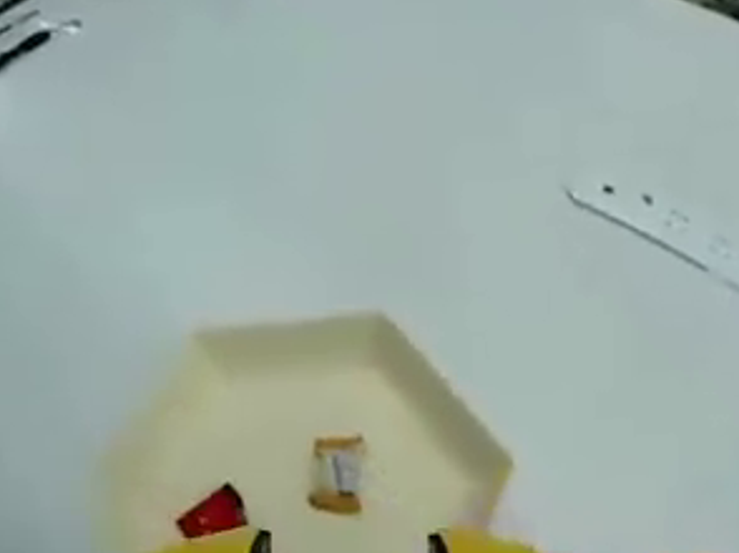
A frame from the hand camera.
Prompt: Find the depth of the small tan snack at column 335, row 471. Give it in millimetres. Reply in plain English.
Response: From the lens, the small tan snack at column 335, row 471 is about 255 mm away.

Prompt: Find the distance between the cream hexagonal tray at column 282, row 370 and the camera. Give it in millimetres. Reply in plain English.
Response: The cream hexagonal tray at column 282, row 370 lies at roughly 307 mm from the camera.

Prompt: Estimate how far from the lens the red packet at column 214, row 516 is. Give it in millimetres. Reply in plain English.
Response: Along the camera's viewing axis, the red packet at column 214, row 516 is 242 mm out.

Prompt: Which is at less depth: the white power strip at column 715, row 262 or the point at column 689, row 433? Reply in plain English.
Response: Between the white power strip at column 715, row 262 and the point at column 689, row 433, the one more in the foreground is the point at column 689, row 433.

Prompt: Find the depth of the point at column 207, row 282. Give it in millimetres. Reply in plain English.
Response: The point at column 207, row 282 sits 368 mm from the camera.

